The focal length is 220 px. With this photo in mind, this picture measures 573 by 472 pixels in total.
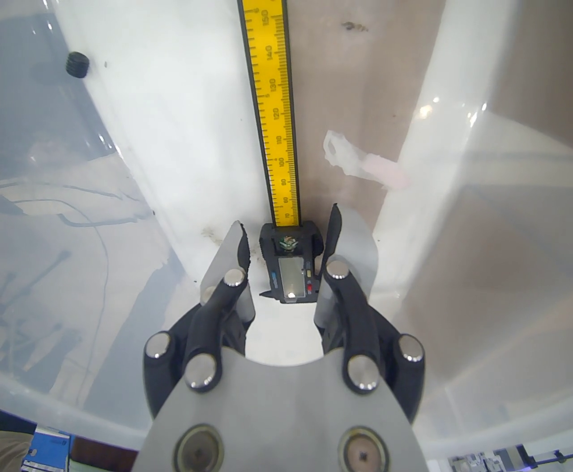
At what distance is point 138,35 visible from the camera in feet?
0.237

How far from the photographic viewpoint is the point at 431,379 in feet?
0.417

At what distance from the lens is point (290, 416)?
50mm

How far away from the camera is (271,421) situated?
0.049 metres

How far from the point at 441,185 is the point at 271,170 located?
0.287 feet

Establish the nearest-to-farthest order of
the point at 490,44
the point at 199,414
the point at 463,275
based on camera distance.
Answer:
the point at 199,414 < the point at 490,44 < the point at 463,275

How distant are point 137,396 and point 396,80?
20.0cm

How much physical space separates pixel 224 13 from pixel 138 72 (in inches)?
1.60

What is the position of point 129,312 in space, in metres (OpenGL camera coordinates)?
(-0.087, -0.048, -0.116)

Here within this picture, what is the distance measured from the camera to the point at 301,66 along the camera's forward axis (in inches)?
3.05

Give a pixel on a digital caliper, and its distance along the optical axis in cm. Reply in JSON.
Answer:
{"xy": [273, 111], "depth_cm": 8.1}

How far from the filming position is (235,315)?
79 mm

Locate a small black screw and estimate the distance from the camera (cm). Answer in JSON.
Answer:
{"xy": [77, 65], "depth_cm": 7.4}

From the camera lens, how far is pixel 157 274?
0.454 feet

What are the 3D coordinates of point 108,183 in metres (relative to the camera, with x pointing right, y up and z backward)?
(-0.089, 0.022, -0.104)

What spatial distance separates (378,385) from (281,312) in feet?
0.456

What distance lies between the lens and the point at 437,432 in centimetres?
10.6

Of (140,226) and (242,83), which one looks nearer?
(242,83)

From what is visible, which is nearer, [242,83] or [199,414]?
[199,414]
